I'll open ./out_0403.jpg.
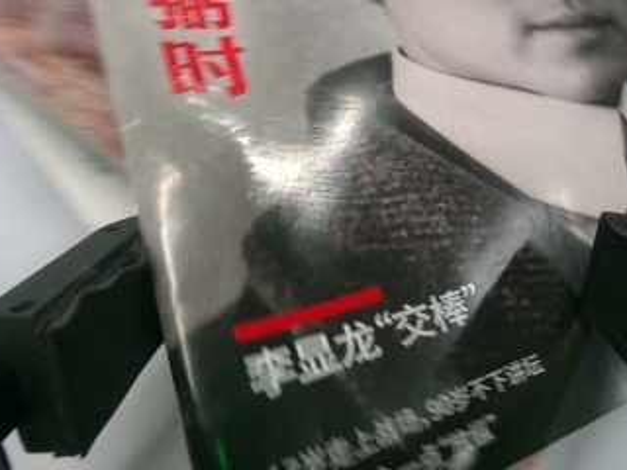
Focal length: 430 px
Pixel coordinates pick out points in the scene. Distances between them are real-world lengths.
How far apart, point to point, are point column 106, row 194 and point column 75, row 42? That's roughly 3.7 centimeters.
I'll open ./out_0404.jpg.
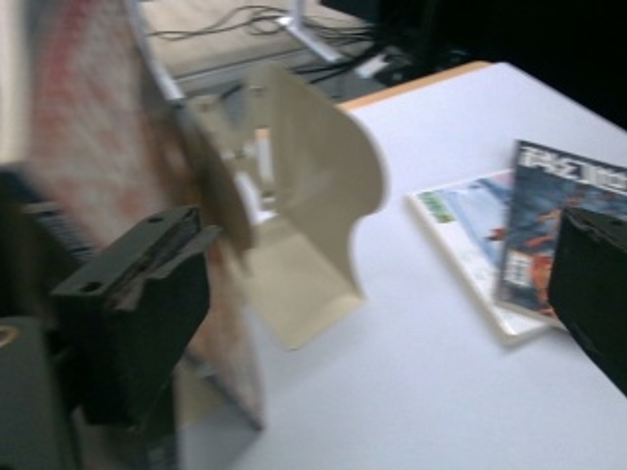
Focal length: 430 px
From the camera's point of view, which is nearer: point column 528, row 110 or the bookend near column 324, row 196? The bookend near column 324, row 196, I think.
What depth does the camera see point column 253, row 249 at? The depth is 42.2 centimeters.
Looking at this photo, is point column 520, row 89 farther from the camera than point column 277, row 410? Yes.
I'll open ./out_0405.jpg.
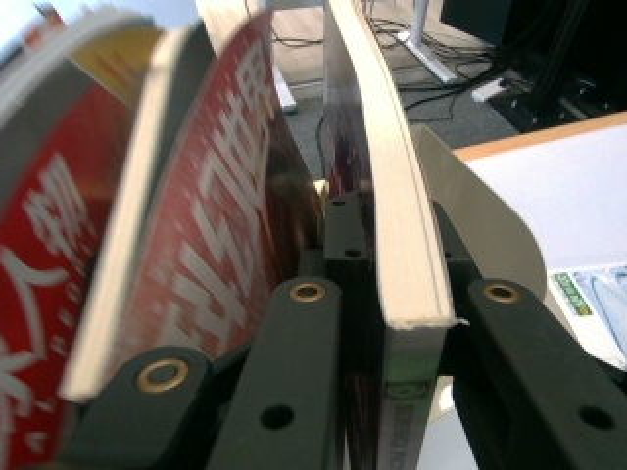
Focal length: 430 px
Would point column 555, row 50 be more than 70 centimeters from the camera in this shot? Yes.
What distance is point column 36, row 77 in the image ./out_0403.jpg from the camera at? That's 10.3 centimeters.
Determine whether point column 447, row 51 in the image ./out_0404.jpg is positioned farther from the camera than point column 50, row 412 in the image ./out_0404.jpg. Yes.
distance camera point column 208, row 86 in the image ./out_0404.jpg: Estimated at 184.7 centimeters.
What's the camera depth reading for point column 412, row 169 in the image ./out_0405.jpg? The depth is 8.0 centimeters.
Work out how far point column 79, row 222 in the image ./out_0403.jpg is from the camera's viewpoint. Maybe 12.4 centimeters.
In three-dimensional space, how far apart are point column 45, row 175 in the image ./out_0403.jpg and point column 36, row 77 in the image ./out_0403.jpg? Close to 3.5 centimeters.
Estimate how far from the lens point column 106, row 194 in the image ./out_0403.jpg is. Approximately 10.9 centimeters.
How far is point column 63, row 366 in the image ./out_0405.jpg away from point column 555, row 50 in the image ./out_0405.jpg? About 187.0 centimeters apart.
